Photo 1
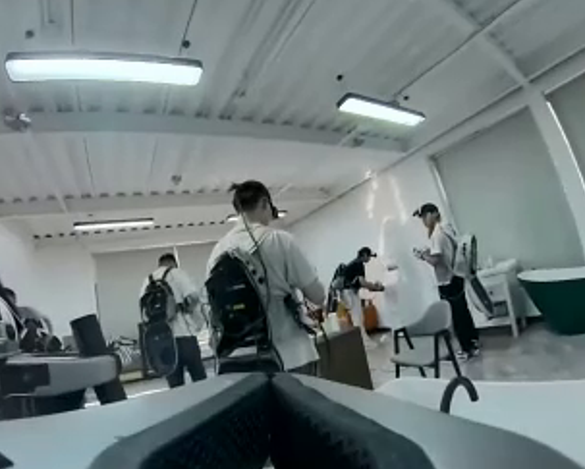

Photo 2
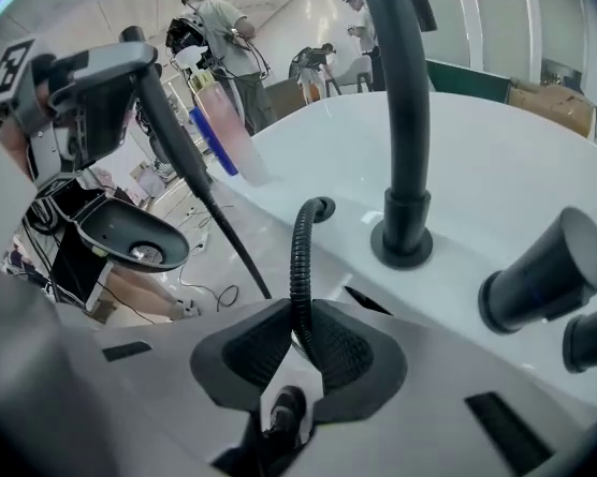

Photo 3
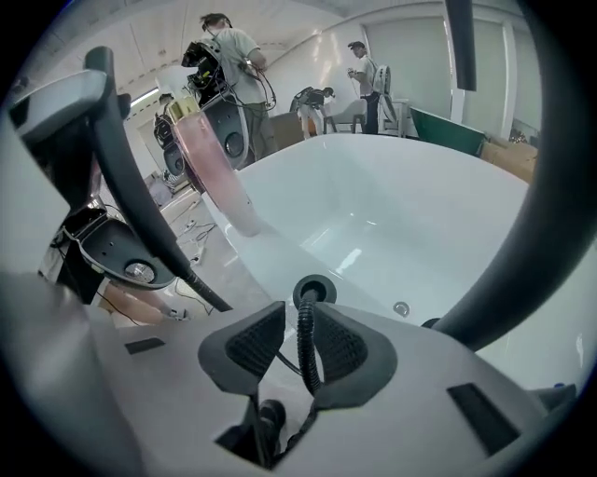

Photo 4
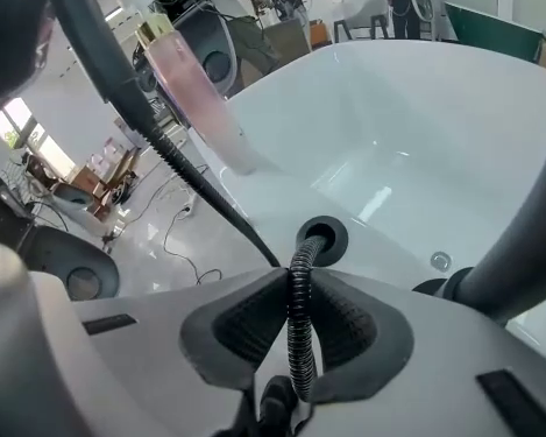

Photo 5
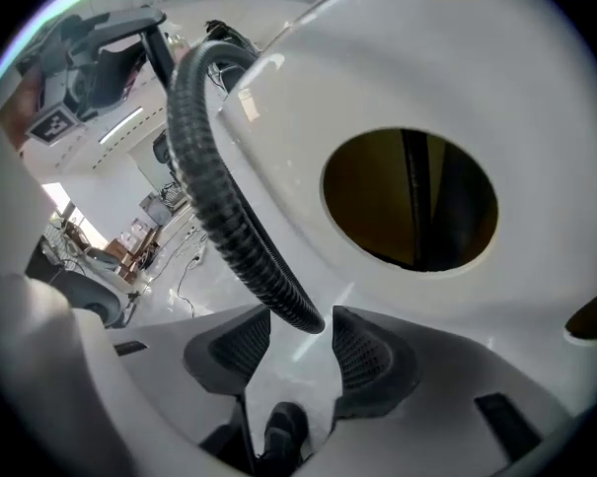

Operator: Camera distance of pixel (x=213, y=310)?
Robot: Looks like 2.3 feet.
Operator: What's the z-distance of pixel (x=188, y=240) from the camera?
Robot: Somewhere near 5.0 feet.
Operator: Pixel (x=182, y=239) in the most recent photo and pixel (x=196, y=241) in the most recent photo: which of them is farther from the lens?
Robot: Pixel (x=182, y=239) in the most recent photo sits farther back.
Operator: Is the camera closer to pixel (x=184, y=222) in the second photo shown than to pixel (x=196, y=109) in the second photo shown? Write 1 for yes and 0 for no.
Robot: 0
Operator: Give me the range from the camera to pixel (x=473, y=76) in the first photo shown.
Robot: It's about 8.9 feet away.
